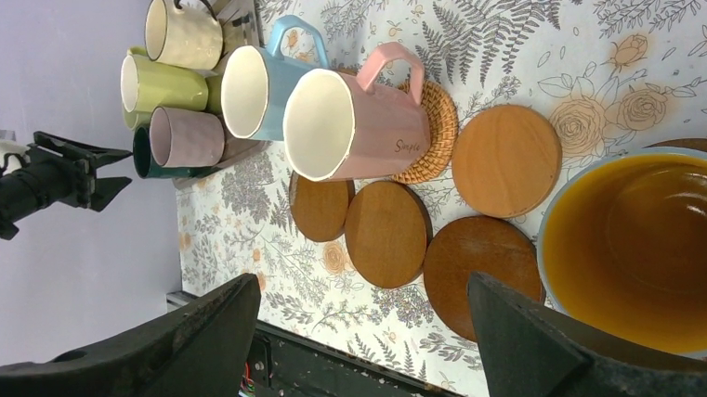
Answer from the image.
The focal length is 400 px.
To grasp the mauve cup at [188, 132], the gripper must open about 3.2 inches.
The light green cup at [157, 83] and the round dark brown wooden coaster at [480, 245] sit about 20.7 inches from each other.
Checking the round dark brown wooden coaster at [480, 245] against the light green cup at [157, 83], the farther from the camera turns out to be the light green cup.
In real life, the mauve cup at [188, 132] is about 4.7 inches long.
